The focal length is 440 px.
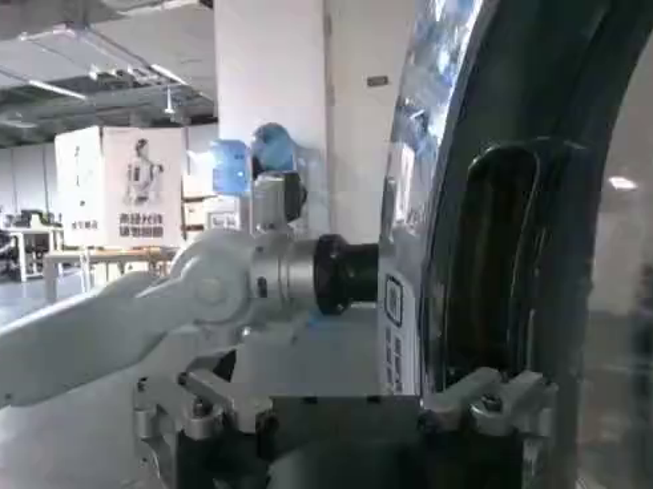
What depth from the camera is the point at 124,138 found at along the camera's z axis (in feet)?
9.914

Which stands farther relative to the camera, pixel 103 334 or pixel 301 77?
pixel 301 77

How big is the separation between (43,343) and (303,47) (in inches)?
126.94

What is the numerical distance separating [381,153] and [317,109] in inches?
22.39

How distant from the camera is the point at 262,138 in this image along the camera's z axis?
120.52 inches

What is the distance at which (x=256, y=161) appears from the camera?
311.0 centimetres

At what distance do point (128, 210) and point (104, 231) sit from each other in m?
0.223

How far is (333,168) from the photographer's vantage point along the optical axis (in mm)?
3335

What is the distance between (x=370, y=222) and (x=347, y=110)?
33.10 inches

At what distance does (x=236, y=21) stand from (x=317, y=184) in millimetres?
1367

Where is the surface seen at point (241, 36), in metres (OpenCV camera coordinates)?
(-0.643, -1.562, 3.311)

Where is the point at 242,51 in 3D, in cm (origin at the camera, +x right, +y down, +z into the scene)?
(-63.5, -145.7, 332.2)

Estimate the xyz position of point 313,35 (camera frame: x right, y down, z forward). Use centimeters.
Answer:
(-9.9, -151.4, 320.8)

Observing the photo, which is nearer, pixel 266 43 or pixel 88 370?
pixel 88 370

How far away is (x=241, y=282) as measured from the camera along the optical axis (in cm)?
39.6

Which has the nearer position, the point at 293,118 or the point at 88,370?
the point at 88,370

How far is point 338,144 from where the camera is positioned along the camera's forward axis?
10.867ft

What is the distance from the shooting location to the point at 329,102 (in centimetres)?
328.6

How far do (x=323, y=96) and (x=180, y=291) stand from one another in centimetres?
305.1

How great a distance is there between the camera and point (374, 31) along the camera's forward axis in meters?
3.198

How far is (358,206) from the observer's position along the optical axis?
3332mm
